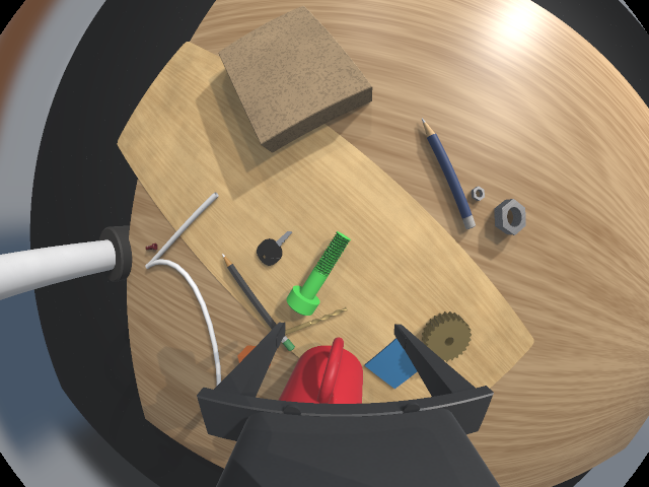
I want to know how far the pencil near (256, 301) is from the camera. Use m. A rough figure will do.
Roughly 0.25 meters.
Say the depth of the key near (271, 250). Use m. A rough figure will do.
Roughly 0.24 meters.
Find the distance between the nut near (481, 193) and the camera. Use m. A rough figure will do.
Roughly 0.20 meters.
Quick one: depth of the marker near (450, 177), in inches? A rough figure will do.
Roughly 8 inches.
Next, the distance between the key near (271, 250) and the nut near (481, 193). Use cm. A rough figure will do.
Roughly 22 centimeters.
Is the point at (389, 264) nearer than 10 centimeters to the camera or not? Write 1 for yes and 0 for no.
0
